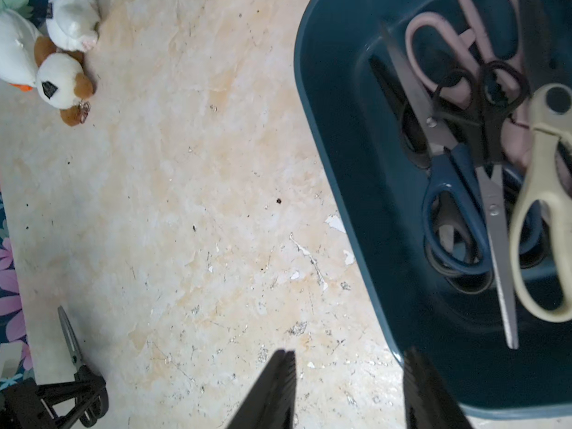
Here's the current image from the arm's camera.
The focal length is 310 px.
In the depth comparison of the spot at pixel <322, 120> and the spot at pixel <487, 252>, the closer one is the spot at pixel <487, 252>.
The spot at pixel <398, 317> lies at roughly 18.1 centimetres from the camera.
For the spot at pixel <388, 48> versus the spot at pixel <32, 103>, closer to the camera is the spot at pixel <388, 48>.
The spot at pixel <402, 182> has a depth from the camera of 21.8 centimetres.
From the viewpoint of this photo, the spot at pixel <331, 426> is 28.2 centimetres away.
